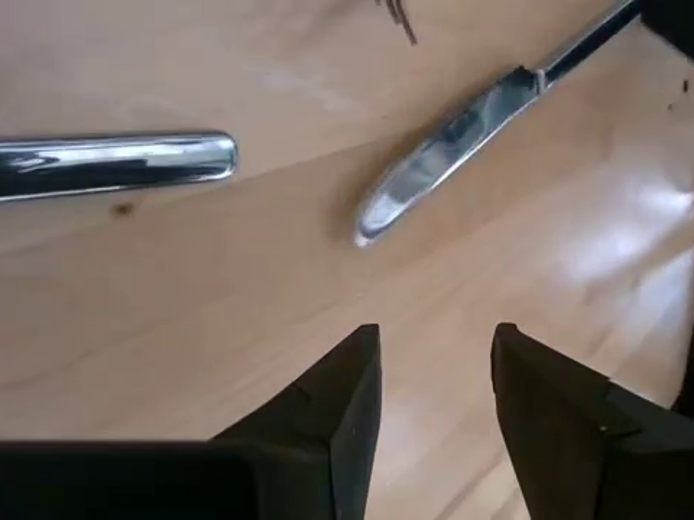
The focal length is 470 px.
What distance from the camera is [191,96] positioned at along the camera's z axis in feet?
0.356

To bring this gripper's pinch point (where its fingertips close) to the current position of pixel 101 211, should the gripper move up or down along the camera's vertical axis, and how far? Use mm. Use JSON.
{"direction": "up", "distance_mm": 30}

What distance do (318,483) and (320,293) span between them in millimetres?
94

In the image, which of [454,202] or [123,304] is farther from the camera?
[454,202]

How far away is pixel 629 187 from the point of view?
0.286 m

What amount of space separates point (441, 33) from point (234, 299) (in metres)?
0.106

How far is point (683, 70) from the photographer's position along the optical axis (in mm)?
294

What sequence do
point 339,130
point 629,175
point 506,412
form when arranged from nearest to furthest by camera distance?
point 506,412 → point 339,130 → point 629,175

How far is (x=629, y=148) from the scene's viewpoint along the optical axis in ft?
0.886

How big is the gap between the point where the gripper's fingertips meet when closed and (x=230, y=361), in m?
0.059

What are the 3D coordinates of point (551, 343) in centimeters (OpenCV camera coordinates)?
(12.2, 5.0, 26.8)

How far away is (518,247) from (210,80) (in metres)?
0.158

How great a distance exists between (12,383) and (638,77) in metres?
0.309

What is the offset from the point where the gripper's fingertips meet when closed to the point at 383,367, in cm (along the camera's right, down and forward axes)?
(-0.6, 2.1, 6.8)

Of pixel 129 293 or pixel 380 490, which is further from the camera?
pixel 380 490

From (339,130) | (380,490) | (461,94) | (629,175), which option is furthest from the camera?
(629,175)

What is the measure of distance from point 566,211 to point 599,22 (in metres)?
0.091

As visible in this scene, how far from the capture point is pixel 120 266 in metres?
0.109

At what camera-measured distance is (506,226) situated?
0.205 m

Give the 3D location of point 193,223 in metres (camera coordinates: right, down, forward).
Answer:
(-0.037, -0.009, 0.116)

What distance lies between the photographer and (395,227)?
16.0 cm

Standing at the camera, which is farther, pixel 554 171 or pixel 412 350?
pixel 554 171

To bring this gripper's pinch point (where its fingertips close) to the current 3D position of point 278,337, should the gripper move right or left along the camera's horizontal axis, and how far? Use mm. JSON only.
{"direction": "left", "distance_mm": 40}

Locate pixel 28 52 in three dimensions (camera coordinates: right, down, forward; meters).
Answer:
(-0.057, -0.037, 0.090)

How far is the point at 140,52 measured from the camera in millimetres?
100

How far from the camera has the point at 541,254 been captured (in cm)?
23.3

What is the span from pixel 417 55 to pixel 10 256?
0.119 meters
